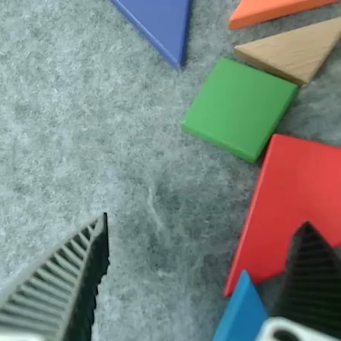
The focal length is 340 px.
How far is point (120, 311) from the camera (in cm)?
14.7
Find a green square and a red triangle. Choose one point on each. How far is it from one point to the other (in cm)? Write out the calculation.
Green square: at (242, 106), depth ≈ 14.1 cm
Red triangle: at (321, 205), depth ≈ 12.7 cm
Gap in the image plane ≈ 4.7 cm
Depth gap = 14.1 − 12.7 = 1.4 cm
Total distance = √(gap in the image plane² + depth gap²) = √(4.7² + 1.4²) = 4.9 cm
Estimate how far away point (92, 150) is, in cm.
16.4
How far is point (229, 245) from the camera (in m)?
0.141
